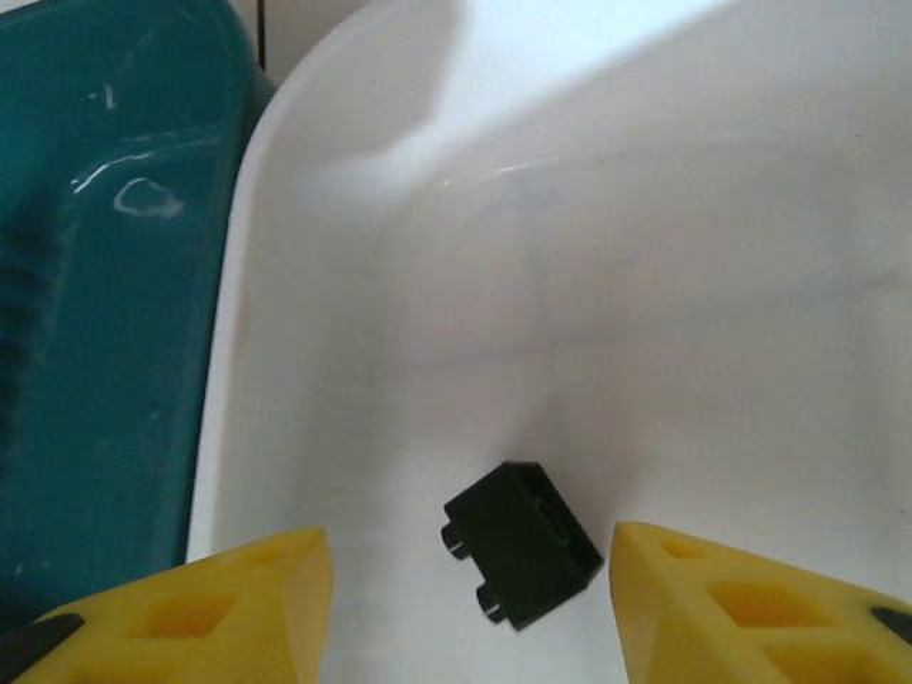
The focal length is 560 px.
What advance is still needed to bring the fingertips level with the white rounded plastic tub at <426, 214> (centimetres)? A rough figure will do.
about 11 centimetres
Say whether the arm needs to shift left or right to align with the white rounded plastic tub at <426, 214>.
left
